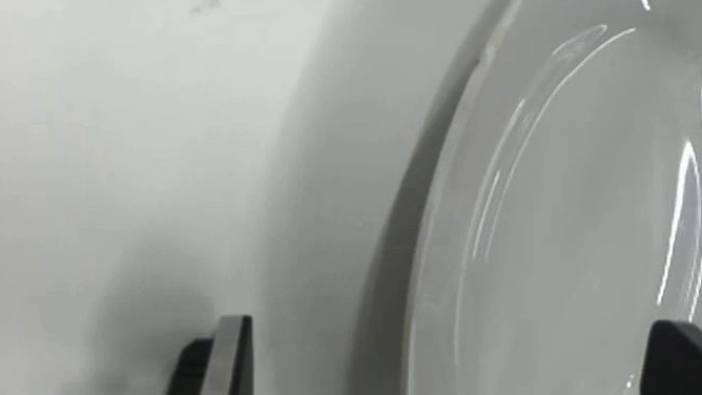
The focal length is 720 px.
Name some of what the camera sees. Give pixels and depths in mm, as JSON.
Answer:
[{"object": "white plate", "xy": [590, 192], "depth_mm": 242}, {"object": "round table", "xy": [84, 139], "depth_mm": 130}]

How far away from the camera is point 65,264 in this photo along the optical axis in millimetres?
129

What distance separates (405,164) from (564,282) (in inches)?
3.25

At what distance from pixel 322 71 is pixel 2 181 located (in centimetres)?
7.5

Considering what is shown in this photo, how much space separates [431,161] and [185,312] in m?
0.081

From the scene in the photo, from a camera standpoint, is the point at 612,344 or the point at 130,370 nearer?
the point at 130,370

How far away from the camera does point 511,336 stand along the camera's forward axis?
221 mm

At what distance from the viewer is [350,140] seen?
6.88 inches

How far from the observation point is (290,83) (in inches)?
6.33

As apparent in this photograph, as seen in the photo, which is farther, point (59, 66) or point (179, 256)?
point (179, 256)

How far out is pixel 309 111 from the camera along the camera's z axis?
0.165 meters

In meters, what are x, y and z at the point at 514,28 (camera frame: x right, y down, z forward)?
(0.040, -0.041, 0.184)

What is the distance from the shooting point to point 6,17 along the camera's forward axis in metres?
0.119

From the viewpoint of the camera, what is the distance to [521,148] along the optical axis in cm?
21.2

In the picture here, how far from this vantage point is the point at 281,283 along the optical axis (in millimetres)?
165

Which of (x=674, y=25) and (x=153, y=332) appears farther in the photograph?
(x=674, y=25)

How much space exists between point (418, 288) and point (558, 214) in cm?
8.3

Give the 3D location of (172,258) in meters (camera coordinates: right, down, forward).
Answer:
(-0.037, 0.013, 0.145)
